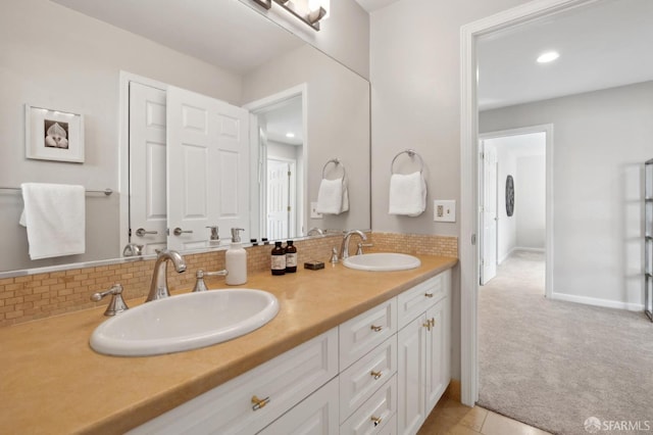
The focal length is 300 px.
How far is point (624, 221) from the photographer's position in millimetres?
3117

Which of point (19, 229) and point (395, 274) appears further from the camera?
point (395, 274)

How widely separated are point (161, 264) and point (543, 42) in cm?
307

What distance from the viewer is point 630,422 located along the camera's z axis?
1516 millimetres

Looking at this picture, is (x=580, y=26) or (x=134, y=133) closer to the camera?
(x=134, y=133)

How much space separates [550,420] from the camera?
1.53 meters

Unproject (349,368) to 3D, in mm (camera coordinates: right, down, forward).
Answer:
(70, 459, 907)

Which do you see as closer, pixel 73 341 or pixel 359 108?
pixel 73 341

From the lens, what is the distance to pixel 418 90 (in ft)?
5.98

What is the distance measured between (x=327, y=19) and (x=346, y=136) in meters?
0.67

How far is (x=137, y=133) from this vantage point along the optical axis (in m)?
0.97

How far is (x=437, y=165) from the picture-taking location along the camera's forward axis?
176cm

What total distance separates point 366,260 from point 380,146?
2.60 feet

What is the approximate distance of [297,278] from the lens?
49.1 inches

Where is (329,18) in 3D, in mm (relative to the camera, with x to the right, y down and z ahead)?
(15, -1172, 1758)

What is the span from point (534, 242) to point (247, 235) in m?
7.82

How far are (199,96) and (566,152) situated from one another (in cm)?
396

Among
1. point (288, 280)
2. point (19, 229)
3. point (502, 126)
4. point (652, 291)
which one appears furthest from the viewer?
point (502, 126)

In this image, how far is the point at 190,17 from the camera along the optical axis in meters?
1.12

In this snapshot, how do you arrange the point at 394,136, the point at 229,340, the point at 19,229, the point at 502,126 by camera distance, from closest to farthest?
1. the point at 229,340
2. the point at 19,229
3. the point at 394,136
4. the point at 502,126

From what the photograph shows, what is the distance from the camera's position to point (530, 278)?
4.47 meters

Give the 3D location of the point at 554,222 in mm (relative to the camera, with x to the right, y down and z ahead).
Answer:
(2673, 54, 3488)

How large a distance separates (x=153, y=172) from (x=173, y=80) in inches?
13.6
